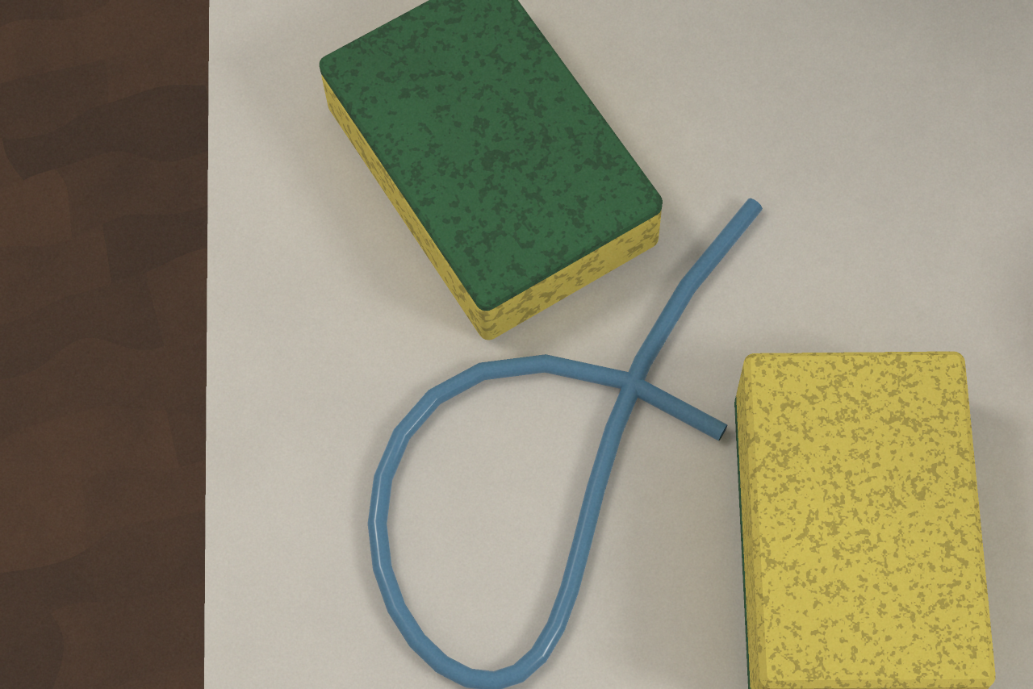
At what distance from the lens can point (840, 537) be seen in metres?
0.598

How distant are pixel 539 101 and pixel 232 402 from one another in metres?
0.145

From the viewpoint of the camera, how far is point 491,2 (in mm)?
681

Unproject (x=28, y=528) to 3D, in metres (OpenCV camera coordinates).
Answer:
(-0.357, 0.134, 1.441)

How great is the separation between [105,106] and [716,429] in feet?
3.385

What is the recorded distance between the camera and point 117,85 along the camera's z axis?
1582 mm

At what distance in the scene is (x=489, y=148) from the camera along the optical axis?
65.9 centimetres

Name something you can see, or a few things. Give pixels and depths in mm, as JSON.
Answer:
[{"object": "sponge", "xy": [491, 156], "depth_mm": 658}]

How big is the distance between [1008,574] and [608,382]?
5.64 inches

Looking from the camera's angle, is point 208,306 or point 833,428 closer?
point 833,428

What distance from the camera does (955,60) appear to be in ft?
2.313

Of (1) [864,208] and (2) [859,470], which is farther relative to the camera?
(1) [864,208]

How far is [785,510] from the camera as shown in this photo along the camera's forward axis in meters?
0.602

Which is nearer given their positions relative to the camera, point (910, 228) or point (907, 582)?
point (907, 582)

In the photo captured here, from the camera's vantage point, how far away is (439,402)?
2.145ft

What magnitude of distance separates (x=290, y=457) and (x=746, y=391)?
0.153 metres

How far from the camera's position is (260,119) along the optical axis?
0.701 metres

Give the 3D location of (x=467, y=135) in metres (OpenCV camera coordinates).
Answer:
(-0.016, -0.070, 0.661)
